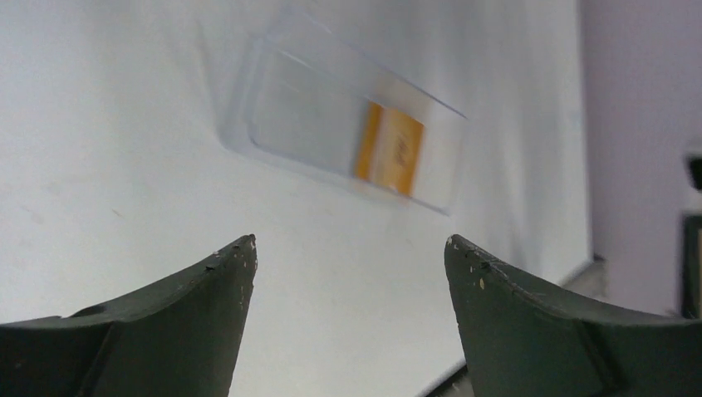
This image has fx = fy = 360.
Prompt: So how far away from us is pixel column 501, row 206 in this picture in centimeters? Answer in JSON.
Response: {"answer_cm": 49.1}

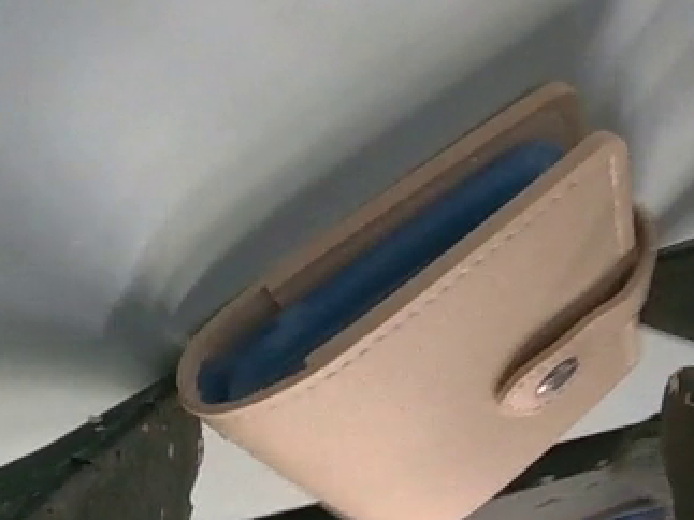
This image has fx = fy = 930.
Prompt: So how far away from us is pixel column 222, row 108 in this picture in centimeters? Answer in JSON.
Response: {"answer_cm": 11.5}

